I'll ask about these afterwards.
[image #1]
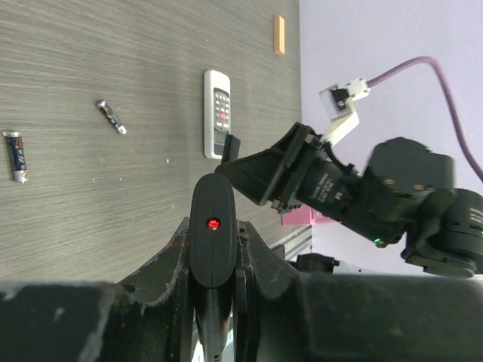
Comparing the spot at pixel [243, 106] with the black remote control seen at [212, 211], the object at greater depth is the spot at pixel [243, 106].
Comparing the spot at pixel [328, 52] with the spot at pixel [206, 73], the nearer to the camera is the spot at pixel [206, 73].
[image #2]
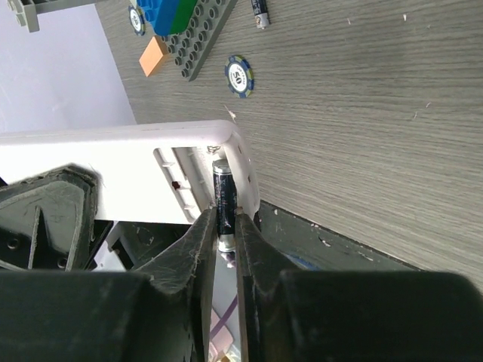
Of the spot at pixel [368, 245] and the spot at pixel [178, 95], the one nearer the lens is the spot at pixel [368, 245].
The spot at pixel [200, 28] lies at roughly 30.7 centimeters from the camera.
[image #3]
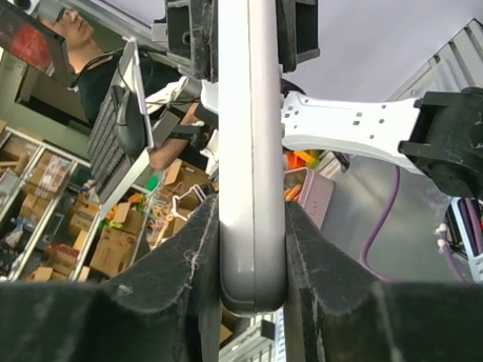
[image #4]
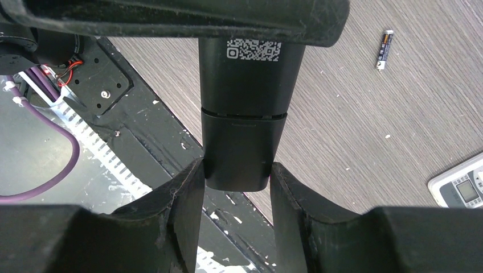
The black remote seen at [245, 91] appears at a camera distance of 10.1 centimeters.
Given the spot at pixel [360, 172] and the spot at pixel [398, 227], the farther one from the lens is the spot at pixel [360, 172].
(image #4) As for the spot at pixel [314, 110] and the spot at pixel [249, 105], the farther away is the spot at pixel [314, 110].
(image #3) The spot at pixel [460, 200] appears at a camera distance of 51.8 centimeters.
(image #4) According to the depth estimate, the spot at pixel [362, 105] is 29.3 centimeters from the camera.
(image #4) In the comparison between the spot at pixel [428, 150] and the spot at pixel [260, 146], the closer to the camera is the spot at pixel [260, 146].
